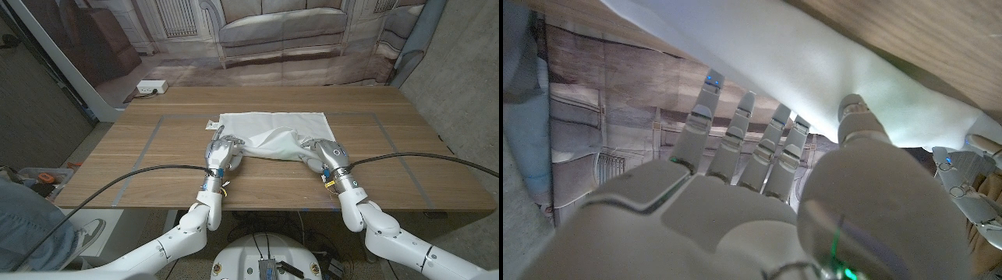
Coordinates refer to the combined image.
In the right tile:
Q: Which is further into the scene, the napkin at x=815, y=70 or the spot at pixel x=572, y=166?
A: the spot at pixel x=572, y=166
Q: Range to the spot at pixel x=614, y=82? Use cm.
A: roughly 56.9 cm
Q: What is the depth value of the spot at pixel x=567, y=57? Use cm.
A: roughly 51.0 cm
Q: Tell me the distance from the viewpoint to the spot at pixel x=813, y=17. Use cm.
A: roughly 10.5 cm
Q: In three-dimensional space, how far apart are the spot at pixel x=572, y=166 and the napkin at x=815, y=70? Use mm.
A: roughly 817 mm
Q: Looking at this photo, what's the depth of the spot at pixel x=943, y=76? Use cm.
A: roughly 14.2 cm
